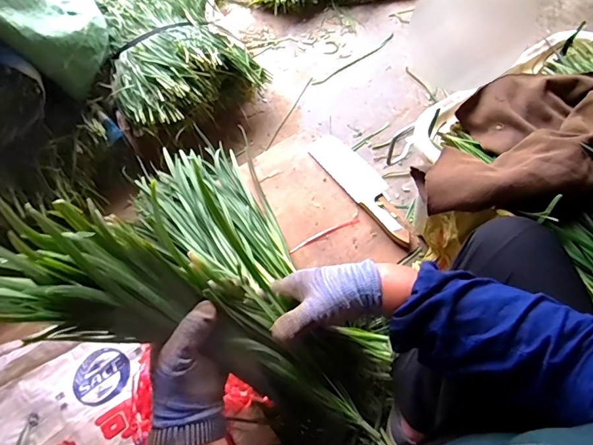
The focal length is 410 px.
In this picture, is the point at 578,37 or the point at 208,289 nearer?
the point at 208,289

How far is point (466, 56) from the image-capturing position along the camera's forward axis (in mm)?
1495

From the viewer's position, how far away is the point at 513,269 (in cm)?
50.0

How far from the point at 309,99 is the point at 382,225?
0.663 m

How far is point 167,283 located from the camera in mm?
399

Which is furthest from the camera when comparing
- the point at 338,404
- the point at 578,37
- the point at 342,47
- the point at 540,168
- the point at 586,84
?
the point at 342,47

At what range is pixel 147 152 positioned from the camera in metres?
1.098

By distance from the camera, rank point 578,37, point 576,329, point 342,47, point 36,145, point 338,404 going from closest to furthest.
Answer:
point 576,329 < point 338,404 < point 578,37 < point 36,145 < point 342,47

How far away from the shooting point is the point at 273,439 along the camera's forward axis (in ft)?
2.747

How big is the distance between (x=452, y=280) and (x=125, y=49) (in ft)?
3.466

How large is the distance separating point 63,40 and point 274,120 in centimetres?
55.1

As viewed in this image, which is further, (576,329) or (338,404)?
(338,404)

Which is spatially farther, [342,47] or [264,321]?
[342,47]

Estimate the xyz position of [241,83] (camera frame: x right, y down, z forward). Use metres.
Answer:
(-0.161, -0.410, 1.195)

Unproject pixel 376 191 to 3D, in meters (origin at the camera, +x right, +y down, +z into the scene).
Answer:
(0.151, -0.060, 0.763)

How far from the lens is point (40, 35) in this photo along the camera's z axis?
2.895 ft

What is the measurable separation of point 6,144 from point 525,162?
1.060 m

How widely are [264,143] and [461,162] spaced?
66.6cm

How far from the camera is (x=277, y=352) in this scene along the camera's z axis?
0.428 m

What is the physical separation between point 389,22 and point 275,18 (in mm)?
406

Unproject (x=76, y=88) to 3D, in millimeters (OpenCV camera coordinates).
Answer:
(-534, -328, 1020)

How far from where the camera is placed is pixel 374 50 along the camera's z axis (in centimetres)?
133.1

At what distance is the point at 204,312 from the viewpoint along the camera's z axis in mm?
401
